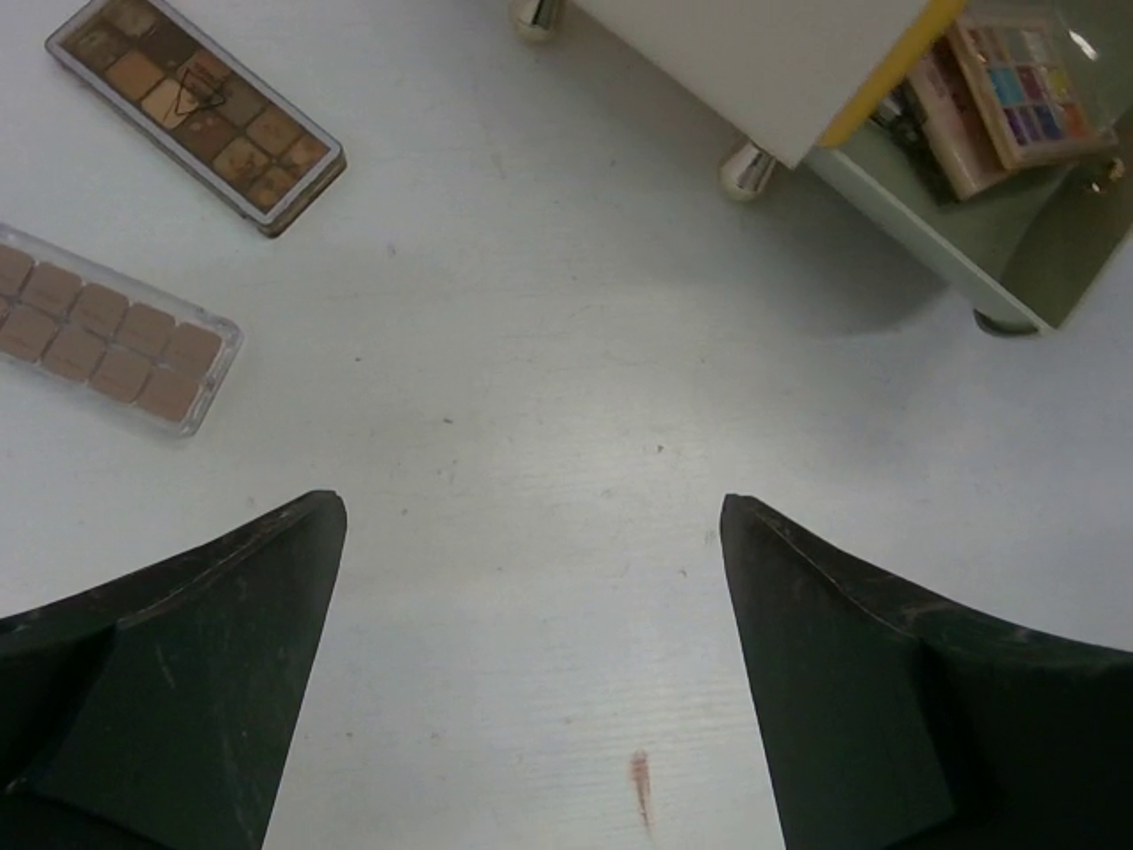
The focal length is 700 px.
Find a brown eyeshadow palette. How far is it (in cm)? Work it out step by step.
Position in the image: (197, 110)
Edges: (161, 145), (233, 58)
Size in the image = √((233 − 161)² + (145 − 58)²) = 113 px
True size ≈ 5.1 cm
Depth = focal length × true size / size in the image = 700 × 5.1 / 113 = 31.6 cm
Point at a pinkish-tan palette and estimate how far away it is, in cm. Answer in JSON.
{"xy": [107, 330], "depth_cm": 28.4}
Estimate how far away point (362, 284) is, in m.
0.309
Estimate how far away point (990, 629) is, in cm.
7.7
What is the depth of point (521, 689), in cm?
29.0
